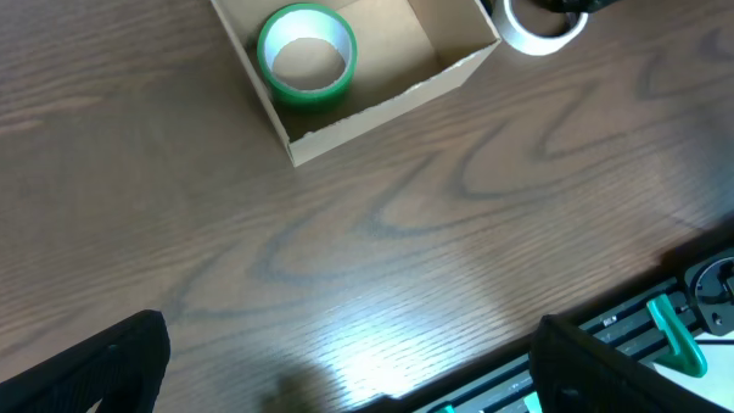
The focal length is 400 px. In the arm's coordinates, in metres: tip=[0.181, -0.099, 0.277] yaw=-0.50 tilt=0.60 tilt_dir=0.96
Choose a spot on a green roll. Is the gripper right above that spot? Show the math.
Green roll: pixel (304, 21)
Where the gripper would land: (322, 271)
Gap right in the picture ~ -0.022 m
Gap up in the picture ~ 0.235 m
Picture right, in the arm's axes = (cos(yaw), sin(yaw)) = (cos(-0.50), sin(-0.50)) = (0.878, -0.479)
Picture up, in the arm's axes = (-sin(yaw), cos(yaw)) = (0.479, 0.878)
Move = gap right * picture right + gap up * picture up = -0.022 * (0.878, -0.479) + 0.235 * (0.479, 0.878) = (0.093, 0.217) m
Goal = tip + move = (0.181, -0.099) + (0.093, 0.217) = (0.274, 0.118) m
Distance to move = sqrt(0.093**2 + 0.217**2) = 0.236 m
Lined up (within 0.02 m)? 0.236 >= 0.02, so no
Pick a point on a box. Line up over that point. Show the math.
Box: pixel (426, 35)
Where the gripper would land: (322, 271)
Gap right in the picture ~ 0.104 m
Gap up in the picture ~ 0.244 m
Picture right, in the arm's axes = (cos(yaw), sin(yaw)) = (cos(-0.50), sin(-0.50)) = (0.878, -0.479)
Picture up, in the arm's axes = (-sin(yaw), cos(yaw)) = (0.479, 0.878)
Move = gap right * picture right + gap up * picture up = 0.104 * (0.878, -0.479) + 0.244 * (0.479, 0.878) = (0.208, 0.164) m
Goal = tip + move = (0.181, -0.099) + (0.208, 0.164) = (0.389, 0.065) m
Distance to move = sqrt(0.208**2 + 0.164**2) = 0.265 m
Lined up to begin with (within 0.02 m)? 0.265 >= 0.02, so no
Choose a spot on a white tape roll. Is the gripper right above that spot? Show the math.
White tape roll: pixel (534, 45)
Where the gripper would land: (322, 271)
Gap right in the picture ~ 0.214 m
Gap up in the picture ~ 0.231 m
Picture right, in the arm's axes = (cos(yaw), sin(yaw)) = (cos(-0.50), sin(-0.50)) = (0.878, -0.479)
Picture up, in the arm's axes = (-sin(yaw), cos(yaw)) = (0.479, 0.878)
Move = gap right * picture right + gap up * picture up = 0.214 * (0.878, -0.479) + 0.231 * (0.479, 0.878) = (0.299, 0.100) m
Goal = tip + move = (0.181, -0.099) + (0.299, 0.100) = (0.480, 0.001) m
Distance to move = sqrt(0.299**2 + 0.100**2) = 0.315 m
Lined up (within 0.02 m)? 0.315 >= 0.02, so no
